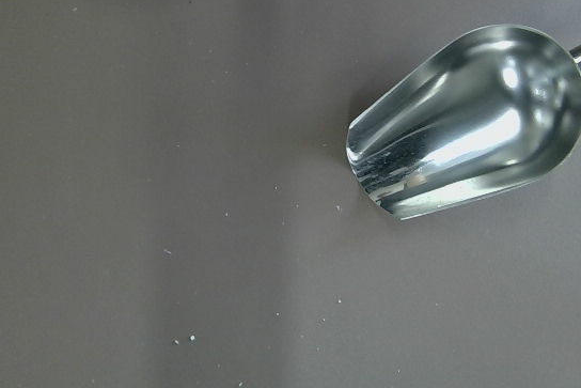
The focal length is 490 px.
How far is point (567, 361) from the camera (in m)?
0.332
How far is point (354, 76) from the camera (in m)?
0.332
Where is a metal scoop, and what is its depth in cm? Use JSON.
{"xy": [470, 121], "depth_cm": 30.7}
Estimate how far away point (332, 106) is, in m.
0.332
